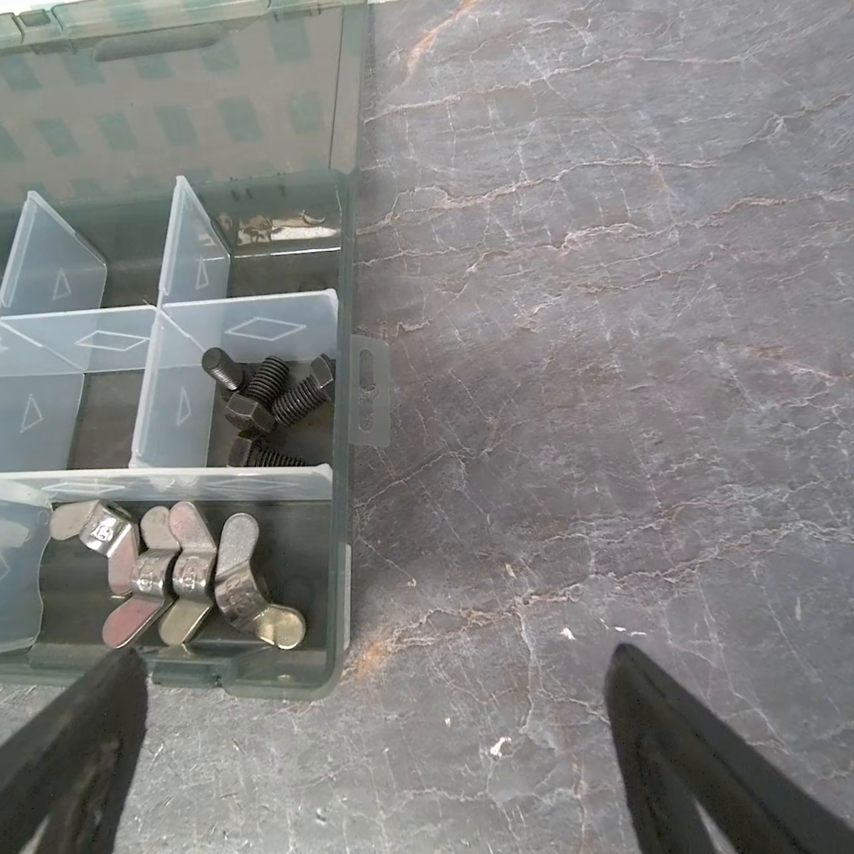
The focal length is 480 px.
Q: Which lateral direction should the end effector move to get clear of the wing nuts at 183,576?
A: right
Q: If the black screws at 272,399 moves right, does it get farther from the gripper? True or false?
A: false
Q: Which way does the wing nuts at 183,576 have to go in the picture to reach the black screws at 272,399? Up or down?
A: up
